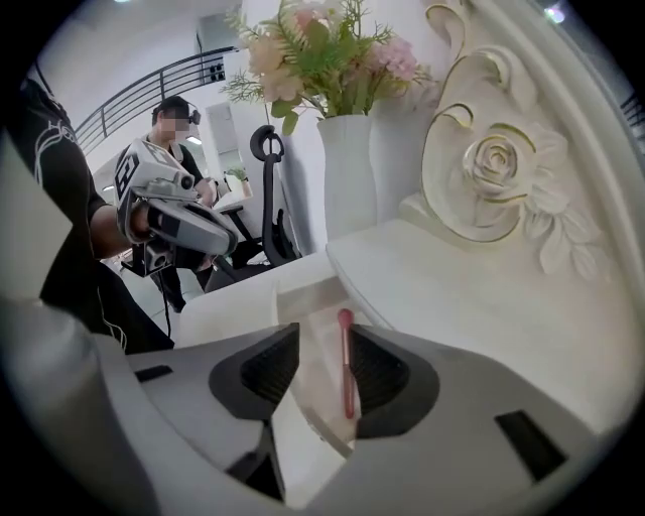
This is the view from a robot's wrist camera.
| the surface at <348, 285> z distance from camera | 13.1 centimetres |
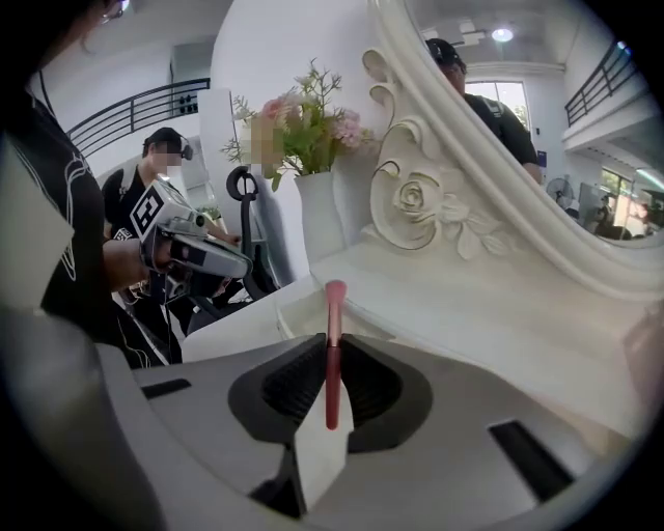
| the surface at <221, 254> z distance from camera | 16.3 centimetres |
